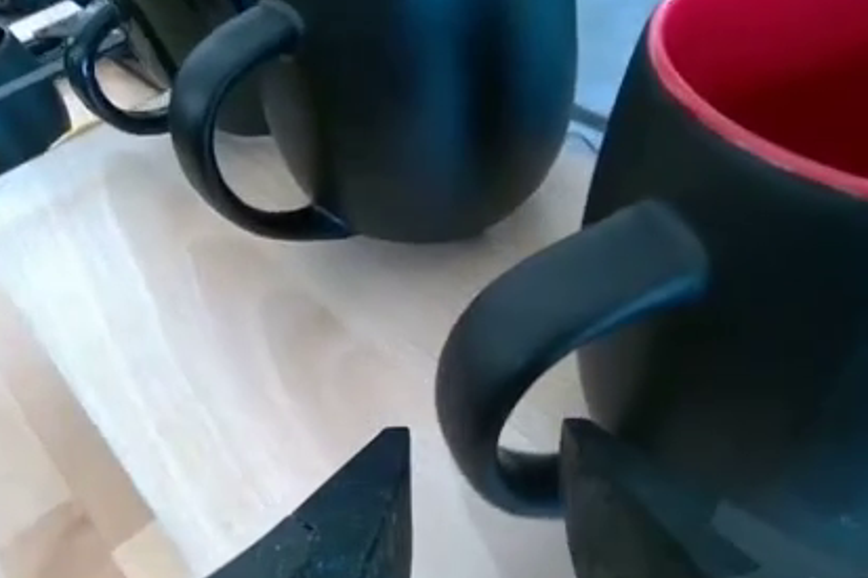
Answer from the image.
What horizontal direction, left or right, takes the handle near (x=621, y=272) to the red-lined mug near (x=814, y=293) in this picture?
Answer: right
Moving the handle near (x=621, y=272) horizontally to reach the black mug near (x=417, y=62): right or left?
Answer: left
Using the handle near (x=621, y=272) as the baseline, is the black mug near (x=417, y=62) closer to the camera or farther from it?
Answer: farther
Is the red-lined mug near (x=814, y=293) positioned nearer to the camera than the black mug near (x=417, y=62), or farther away from it? Answer with closer or farther.
Answer: closer
Judging by the image, which way, down or up, should the black mug near (x=417, y=62) go to reach the red-lined mug near (x=814, y=293)?
Answer: down
